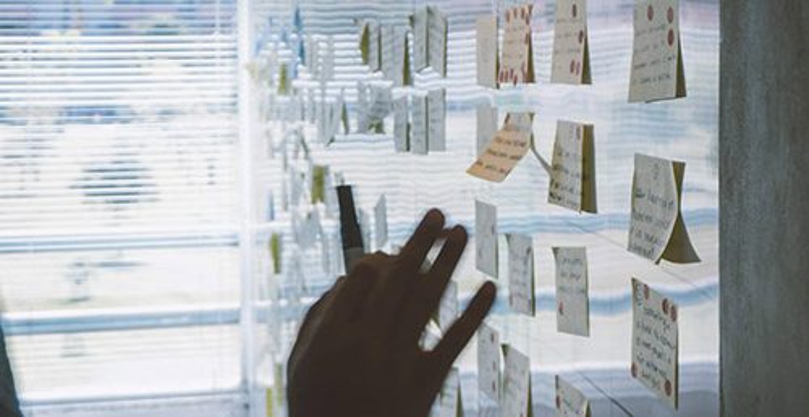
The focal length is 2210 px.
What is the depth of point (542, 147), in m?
1.650
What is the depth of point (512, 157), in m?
1.725
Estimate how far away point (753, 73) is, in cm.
123.2
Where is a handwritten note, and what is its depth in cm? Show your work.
Location: (656, 343)
Edges: (646, 285), (669, 404)
Span in pixels = sqrt((669 - 646)**2 + (404 - 285)**2) = 121 px
Real span ~ 7.8 cm
Depth = focal length * real span / span in pixels = 2210 * 7.8 / 121 = 142.5 cm
